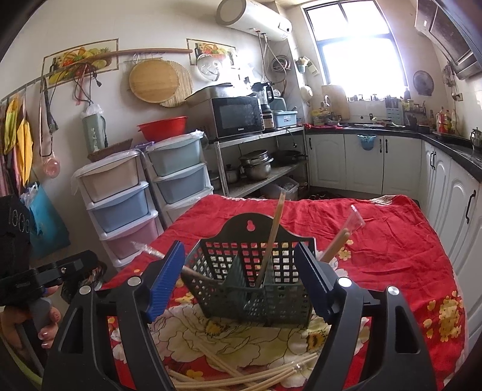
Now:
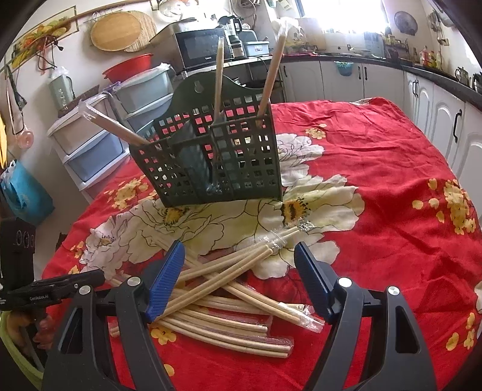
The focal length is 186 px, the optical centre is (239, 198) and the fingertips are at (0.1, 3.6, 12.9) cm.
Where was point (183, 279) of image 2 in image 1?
[225, 385]
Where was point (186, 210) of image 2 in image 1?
[226, 327]
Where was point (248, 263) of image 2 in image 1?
[279, 379]
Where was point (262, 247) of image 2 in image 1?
[289, 369]
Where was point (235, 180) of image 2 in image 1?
[272, 309]
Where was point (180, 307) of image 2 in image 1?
out of view
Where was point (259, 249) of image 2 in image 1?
[287, 370]
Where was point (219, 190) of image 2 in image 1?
[254, 309]
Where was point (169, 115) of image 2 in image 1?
[217, 240]
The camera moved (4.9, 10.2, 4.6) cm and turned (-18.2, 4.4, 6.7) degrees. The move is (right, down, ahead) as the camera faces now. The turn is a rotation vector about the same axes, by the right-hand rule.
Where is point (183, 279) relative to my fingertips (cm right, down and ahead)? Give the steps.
In image 1: (225, 385)
Lens distortion: too large to triangulate
Estimated depth ≈ 15.9 cm
Right of the camera ≈ -5.3 cm
Down from the camera ≈ 7.8 cm
From the fingertips = (right, down, depth) - fingertips = (-5.3, 7.8, 15.9) - (0.1, 3.6, 12.9) = (-5.4, 4.2, 3.0) cm
Between the fingers? no
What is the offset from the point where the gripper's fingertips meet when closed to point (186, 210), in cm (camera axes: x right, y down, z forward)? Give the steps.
In image 1: (226, 327)
Lens distortion: too large to triangulate
Estimated depth ≈ 23.6 cm
Right of the camera ≈ -7.0 cm
Down from the camera ≈ 1.6 cm
From the fingertips = (right, down, depth) - fingertips = (-7.0, 1.6, 23.6) - (0.1, 3.6, 12.9) = (-7.1, -2.0, 10.7) cm
Between the fingers? no
